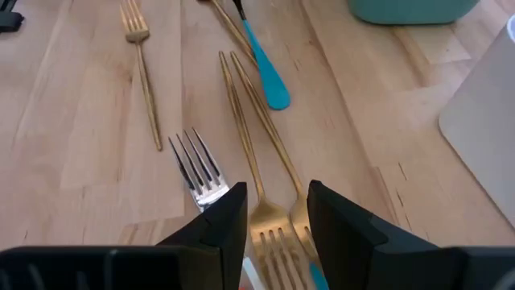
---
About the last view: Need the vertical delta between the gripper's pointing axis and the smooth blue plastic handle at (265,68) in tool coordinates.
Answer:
Up by 3.8 centimeters.
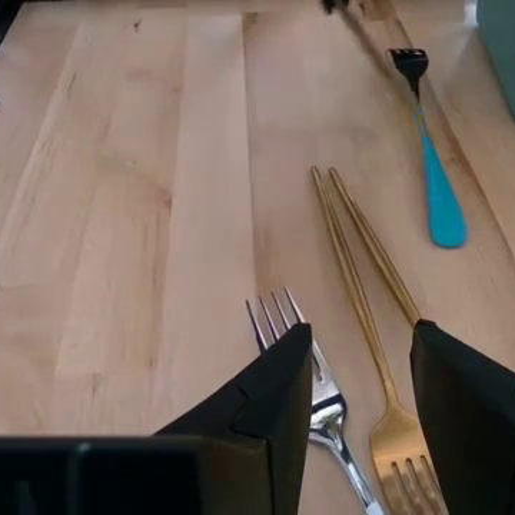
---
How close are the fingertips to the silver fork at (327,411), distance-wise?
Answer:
9.7 centimeters.
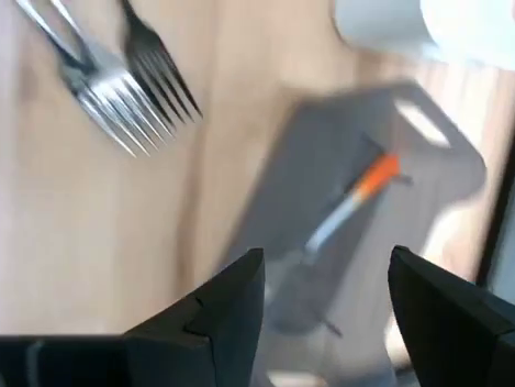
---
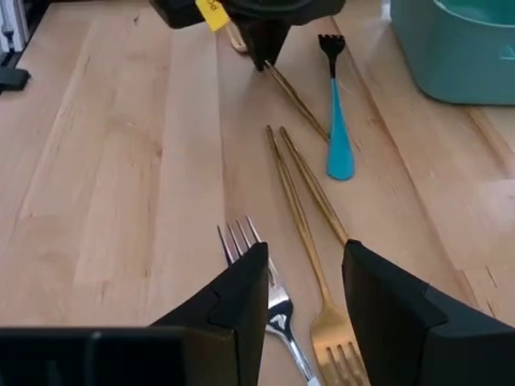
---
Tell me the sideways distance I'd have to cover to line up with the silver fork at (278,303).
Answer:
Left by 1.0 centimeters.
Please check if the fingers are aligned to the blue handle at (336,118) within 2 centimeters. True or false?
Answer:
False.
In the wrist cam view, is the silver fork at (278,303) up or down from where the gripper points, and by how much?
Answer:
Down by 7.1 centimeters.
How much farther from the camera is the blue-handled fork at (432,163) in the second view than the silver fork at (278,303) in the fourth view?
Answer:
9.5 centimeters.
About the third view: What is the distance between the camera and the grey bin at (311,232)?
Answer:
28.6 centimeters.
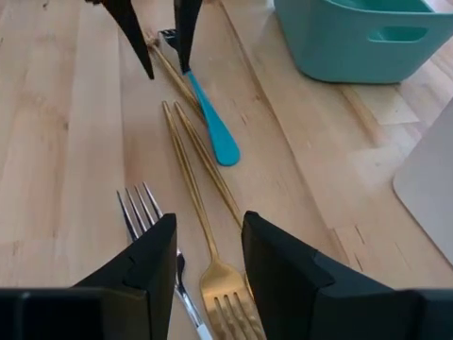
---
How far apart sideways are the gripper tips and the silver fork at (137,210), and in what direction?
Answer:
Left by 4.4 centimeters.
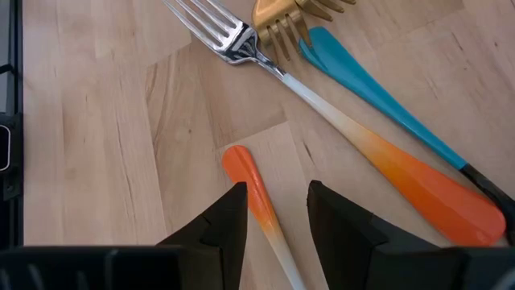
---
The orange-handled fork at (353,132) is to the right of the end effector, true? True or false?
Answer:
True.
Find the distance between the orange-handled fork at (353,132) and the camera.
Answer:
12.4 centimeters.
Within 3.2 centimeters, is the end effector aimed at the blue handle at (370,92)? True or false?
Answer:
False.
